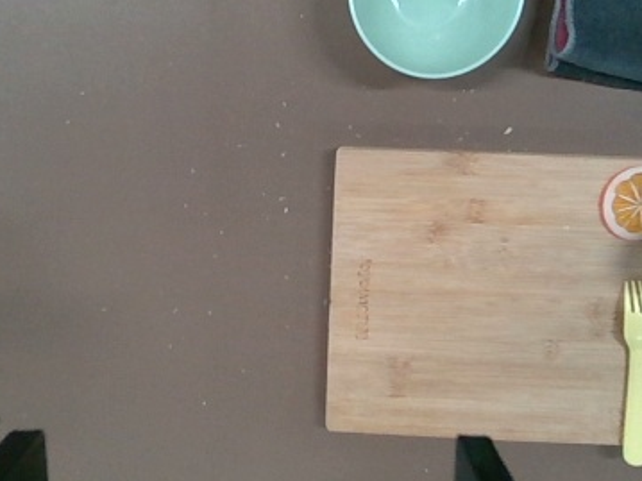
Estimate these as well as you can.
[INFO] the cutting board at <512, 304> L/R of the gripper: right
[INFO] remaining stroke from fingertips to the cutting board at <512, 304>: 38cm
